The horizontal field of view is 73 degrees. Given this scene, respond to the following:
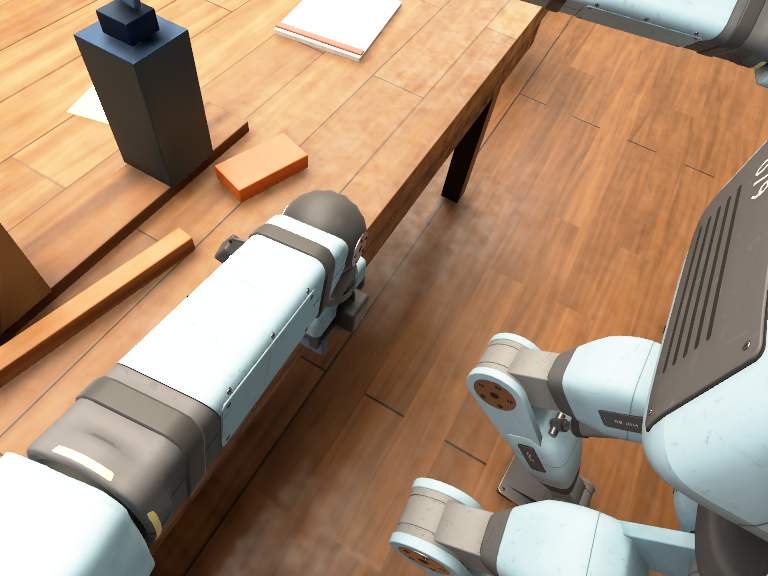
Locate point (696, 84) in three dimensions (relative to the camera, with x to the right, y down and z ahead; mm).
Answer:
(1562, -1017, 2595)

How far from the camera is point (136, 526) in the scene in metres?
0.248

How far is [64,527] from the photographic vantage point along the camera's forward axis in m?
0.216

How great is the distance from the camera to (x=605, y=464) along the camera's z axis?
1.467 metres

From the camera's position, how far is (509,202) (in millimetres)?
1991

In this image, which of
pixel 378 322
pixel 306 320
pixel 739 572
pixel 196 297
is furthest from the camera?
pixel 378 322

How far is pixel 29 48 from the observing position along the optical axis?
39.41 inches

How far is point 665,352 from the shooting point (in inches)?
18.52

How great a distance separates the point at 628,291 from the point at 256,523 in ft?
4.622

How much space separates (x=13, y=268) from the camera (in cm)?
62.8

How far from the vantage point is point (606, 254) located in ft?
6.241

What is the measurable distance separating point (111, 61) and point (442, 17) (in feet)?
2.731

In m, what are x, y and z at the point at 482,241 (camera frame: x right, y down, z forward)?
(0.354, -0.167, 1.868)

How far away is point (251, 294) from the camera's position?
0.344 meters

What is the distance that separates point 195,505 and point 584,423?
94.7 centimetres

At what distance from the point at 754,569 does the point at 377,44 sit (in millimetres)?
1099

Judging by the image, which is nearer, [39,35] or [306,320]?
[306,320]

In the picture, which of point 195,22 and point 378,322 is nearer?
point 195,22

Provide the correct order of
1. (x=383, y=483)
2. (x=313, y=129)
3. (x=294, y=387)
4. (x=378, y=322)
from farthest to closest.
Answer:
1. (x=378, y=322)
2. (x=294, y=387)
3. (x=383, y=483)
4. (x=313, y=129)

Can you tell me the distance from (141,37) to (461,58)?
711 millimetres

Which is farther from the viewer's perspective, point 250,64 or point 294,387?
point 294,387

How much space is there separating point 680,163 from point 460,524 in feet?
6.693

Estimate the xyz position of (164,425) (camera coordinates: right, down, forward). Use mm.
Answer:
(-111, 70, 263)
